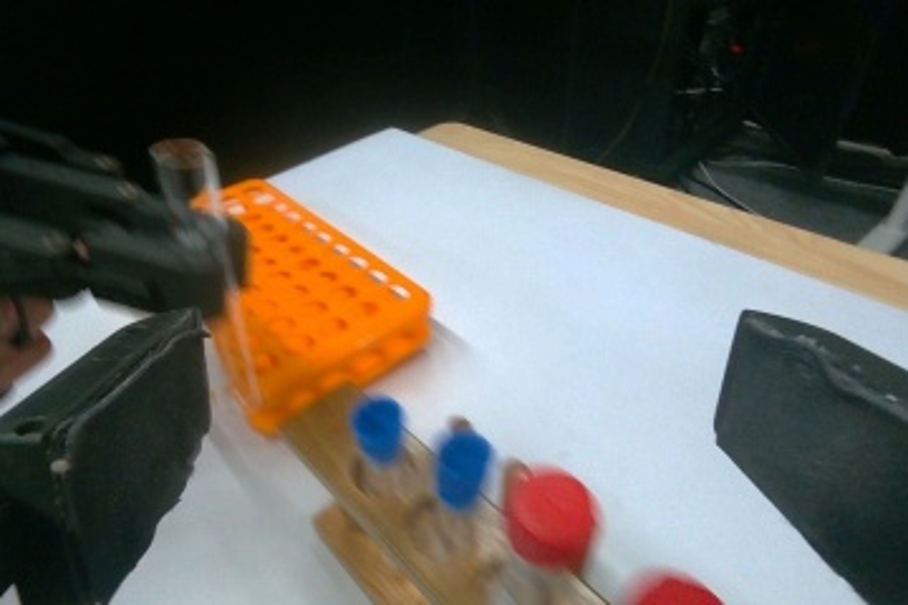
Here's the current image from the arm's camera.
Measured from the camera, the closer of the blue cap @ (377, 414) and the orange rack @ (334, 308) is the blue cap.
